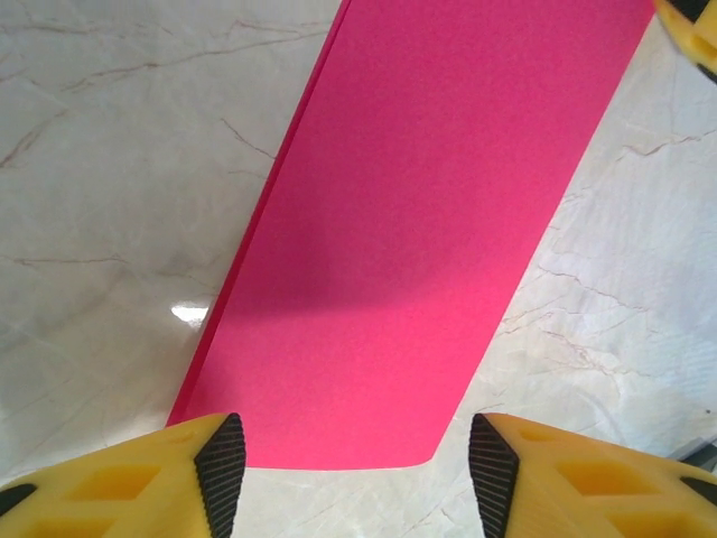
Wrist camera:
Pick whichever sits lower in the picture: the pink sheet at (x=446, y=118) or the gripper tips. In the picture, the gripper tips appear lower than the pink sheet at (x=446, y=118).
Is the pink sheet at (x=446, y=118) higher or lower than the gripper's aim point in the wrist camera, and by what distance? I'd say 0.058 metres up.
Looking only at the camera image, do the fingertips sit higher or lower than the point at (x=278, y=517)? In the camera image, the fingertips appear higher than the point at (x=278, y=517).
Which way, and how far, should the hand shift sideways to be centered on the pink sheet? Something like 0.023 metres right.
